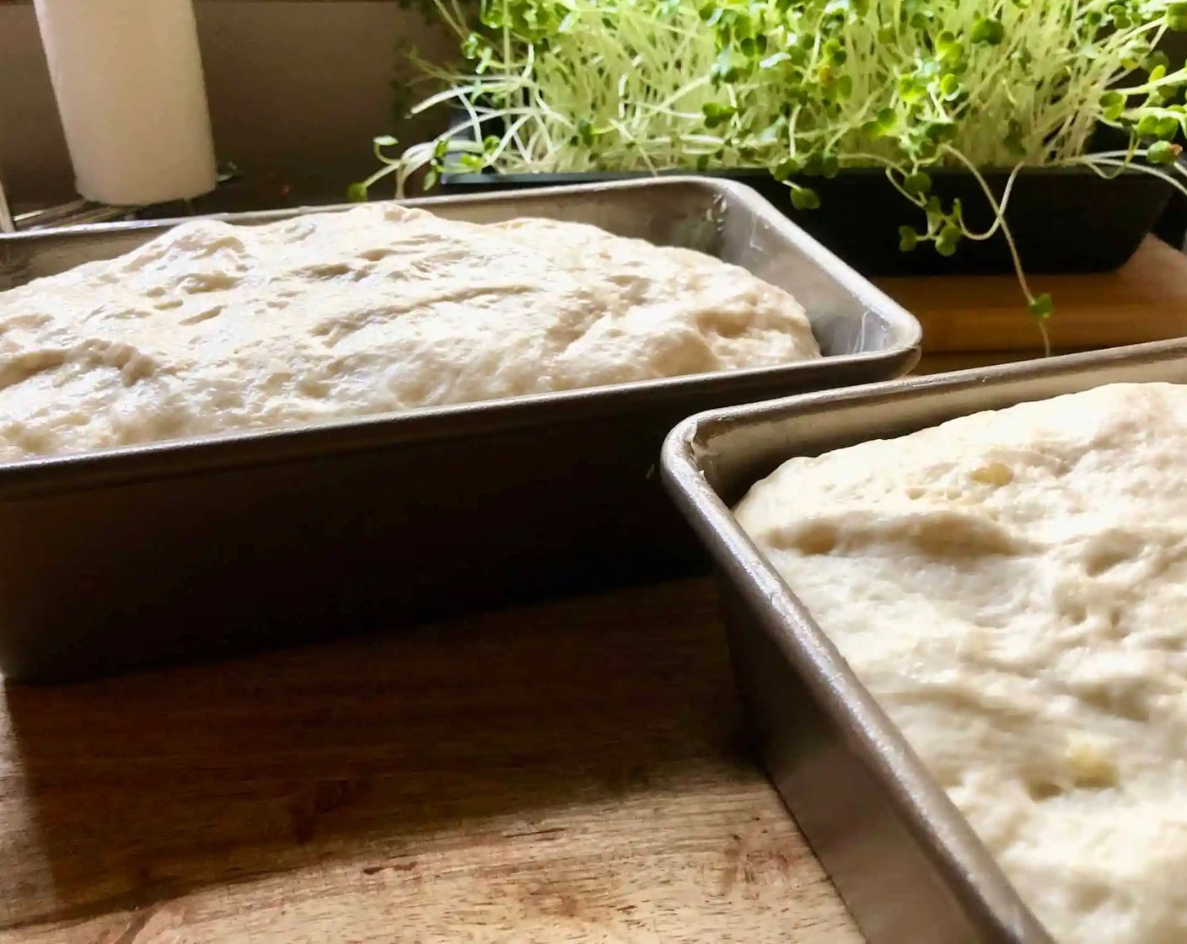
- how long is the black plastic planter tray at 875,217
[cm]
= 25.0
